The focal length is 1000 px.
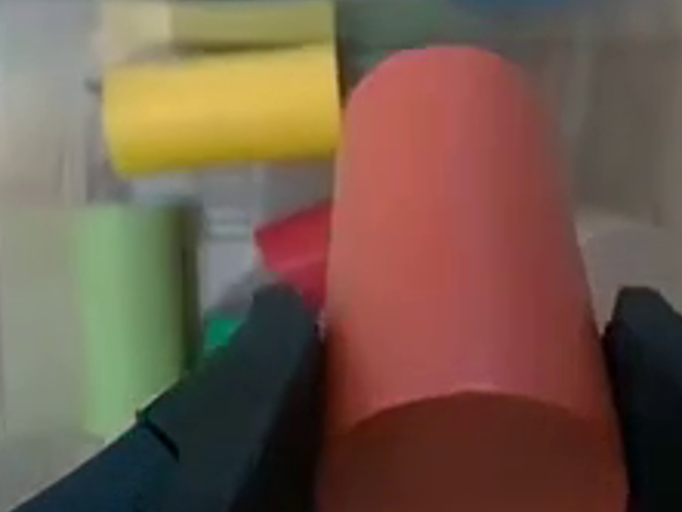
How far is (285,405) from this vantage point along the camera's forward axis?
79 millimetres

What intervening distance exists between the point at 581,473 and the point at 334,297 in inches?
1.18

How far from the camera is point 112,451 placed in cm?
7.1

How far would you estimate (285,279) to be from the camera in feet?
0.856

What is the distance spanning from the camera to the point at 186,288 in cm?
27.7

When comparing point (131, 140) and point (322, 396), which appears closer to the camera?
point (322, 396)

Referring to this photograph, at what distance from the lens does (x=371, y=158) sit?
4.55 inches

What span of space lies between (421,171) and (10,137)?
0.205 metres

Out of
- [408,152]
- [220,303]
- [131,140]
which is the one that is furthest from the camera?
[220,303]

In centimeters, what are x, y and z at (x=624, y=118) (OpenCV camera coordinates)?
(8.2, -4.0, 28.4)

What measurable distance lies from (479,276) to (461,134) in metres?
0.023

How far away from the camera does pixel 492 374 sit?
0.087 m

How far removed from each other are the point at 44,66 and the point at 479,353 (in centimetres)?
22.3

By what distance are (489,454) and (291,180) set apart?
0.200 metres

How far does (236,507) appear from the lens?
65mm

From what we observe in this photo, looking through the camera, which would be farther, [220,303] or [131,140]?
[220,303]

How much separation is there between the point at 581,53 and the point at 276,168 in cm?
9.3

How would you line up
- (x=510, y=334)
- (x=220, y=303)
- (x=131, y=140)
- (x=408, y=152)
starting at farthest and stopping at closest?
(x=220, y=303) → (x=131, y=140) → (x=408, y=152) → (x=510, y=334)

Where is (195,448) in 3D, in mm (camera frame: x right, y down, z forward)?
(-10, 13, 71)

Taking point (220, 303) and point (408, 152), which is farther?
point (220, 303)

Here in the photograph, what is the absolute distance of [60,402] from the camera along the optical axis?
295 millimetres

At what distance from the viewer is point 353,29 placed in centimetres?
26.9

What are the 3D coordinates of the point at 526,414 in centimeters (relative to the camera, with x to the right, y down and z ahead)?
(1.6, 1.3, 8.7)
